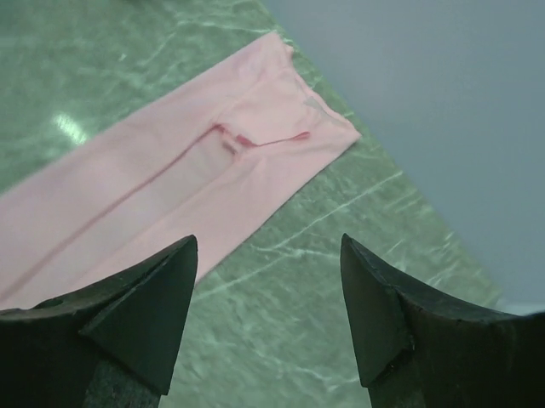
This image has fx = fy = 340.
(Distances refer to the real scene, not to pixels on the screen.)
- Say how far the spot at pixel (462, 158) is from the spot at pixel (318, 83).
- 28.4 cm
- How far is the spot at pixel (289, 387) from where the picture was taken?
- 49.6 cm
- Estimate the distance that separates the spot at pixel (203, 174) and the spot at pixel (155, 26).
- 25.5 cm
- Tell which is farther away: the spot at pixel (155, 26) or the spot at pixel (318, 83).
- the spot at pixel (318, 83)
- From this vantage point, how far off is the spot at pixel (462, 158)?
- 54.3 cm
